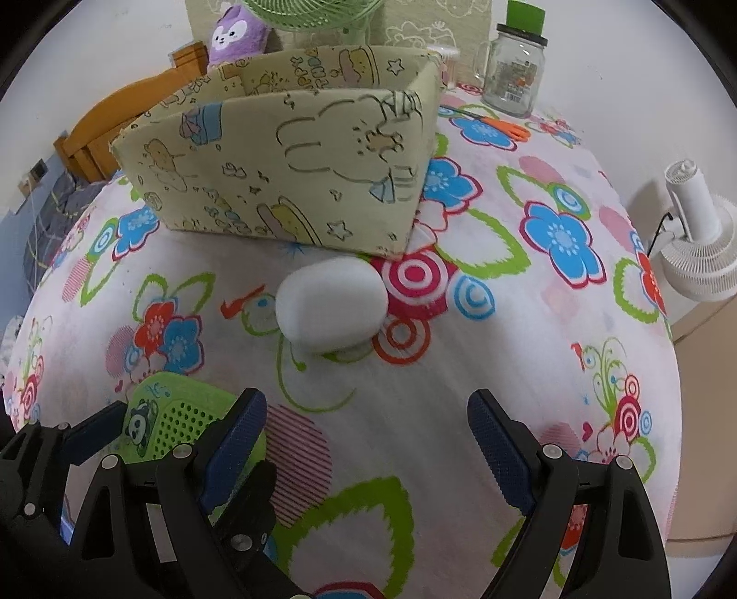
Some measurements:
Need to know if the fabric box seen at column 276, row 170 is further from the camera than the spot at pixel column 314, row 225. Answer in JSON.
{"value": false}
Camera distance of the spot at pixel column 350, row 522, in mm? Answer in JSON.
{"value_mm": 102}
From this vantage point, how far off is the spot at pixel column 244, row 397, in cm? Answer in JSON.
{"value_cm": 10}
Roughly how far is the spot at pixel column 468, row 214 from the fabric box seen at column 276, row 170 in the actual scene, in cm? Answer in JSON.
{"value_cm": 13}
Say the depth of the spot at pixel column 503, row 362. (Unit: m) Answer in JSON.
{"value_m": 0.13}
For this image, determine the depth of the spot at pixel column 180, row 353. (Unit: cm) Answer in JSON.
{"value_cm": 14}
